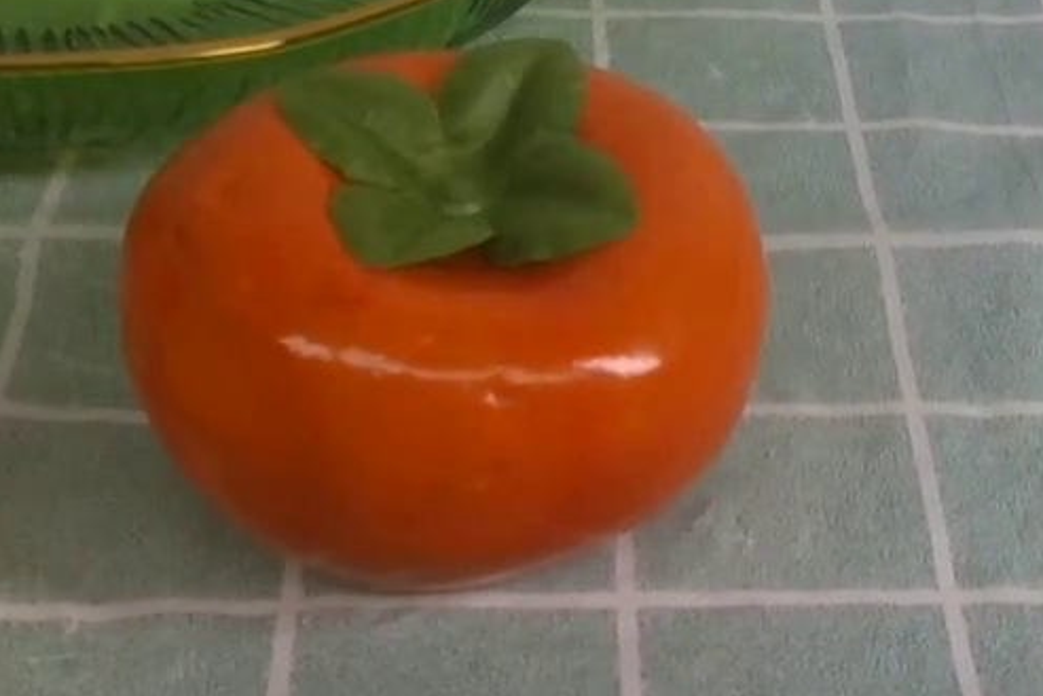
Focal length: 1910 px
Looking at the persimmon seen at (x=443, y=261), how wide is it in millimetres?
86 millimetres.
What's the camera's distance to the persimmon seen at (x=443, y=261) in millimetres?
248 millimetres.
